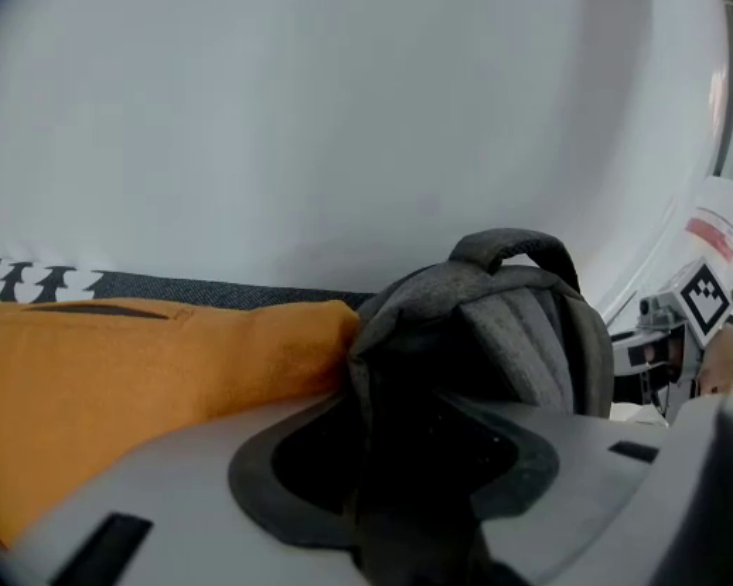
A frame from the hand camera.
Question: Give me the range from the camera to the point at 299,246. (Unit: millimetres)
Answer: about 157 millimetres

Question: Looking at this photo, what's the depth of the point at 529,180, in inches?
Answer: about 5.9 inches

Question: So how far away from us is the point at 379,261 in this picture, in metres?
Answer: about 0.178 metres

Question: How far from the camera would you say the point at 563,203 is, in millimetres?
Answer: about 170 millimetres

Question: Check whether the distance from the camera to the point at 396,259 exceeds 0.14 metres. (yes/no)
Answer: yes

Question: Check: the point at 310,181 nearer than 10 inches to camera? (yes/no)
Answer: yes

